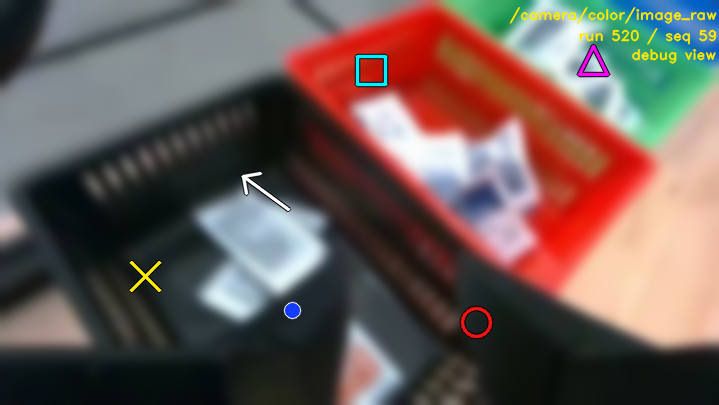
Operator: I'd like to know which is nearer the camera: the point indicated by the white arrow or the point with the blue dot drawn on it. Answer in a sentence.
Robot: Of the point indicated by the white arrow and the point with the blue dot drawn on it, the lower depth value goes to the point with the blue dot drawn on it.
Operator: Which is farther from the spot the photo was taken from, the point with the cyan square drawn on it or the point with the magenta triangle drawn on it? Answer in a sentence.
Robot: Of the pair the point with the cyan square drawn on it and the point with the magenta triangle drawn on it, the one farther out is the point with the magenta triangle drawn on it.
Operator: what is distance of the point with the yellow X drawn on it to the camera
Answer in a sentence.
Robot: The camera depth at the point with the yellow X drawn on it is 16.9 cm.
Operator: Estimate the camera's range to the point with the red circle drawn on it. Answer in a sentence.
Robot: In this image, the depth of the point with the red circle drawn on it is roughly 8.9 cm.
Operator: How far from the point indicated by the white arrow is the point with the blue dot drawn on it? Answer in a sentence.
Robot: Measured in 3D, the distance from the point with the blue dot drawn on it to the point indicated by the white arrow is 14.0 cm.
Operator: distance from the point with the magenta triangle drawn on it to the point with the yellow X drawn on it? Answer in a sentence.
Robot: The distance separating the point with the magenta triangle drawn on it and the point with the yellow X drawn on it is roughly 30.9 cm.
